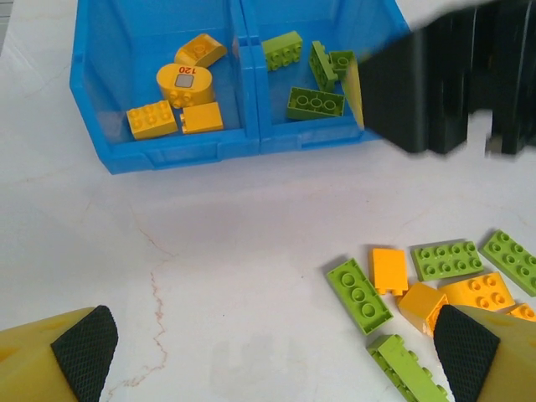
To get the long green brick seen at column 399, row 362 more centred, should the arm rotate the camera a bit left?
no
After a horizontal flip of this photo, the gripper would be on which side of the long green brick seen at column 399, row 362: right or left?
right
